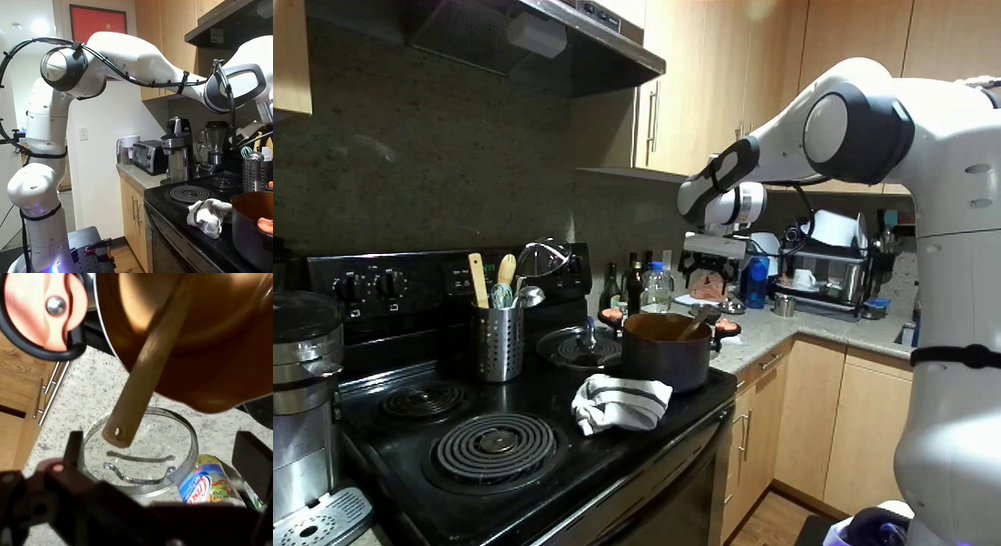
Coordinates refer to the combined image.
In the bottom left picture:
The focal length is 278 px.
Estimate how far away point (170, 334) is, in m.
0.231
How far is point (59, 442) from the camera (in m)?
0.519
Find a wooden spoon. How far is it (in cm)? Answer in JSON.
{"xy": [150, 358], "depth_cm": 22.6}
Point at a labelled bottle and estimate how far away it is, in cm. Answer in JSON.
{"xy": [202, 487], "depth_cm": 51.7}
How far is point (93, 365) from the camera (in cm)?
43.1
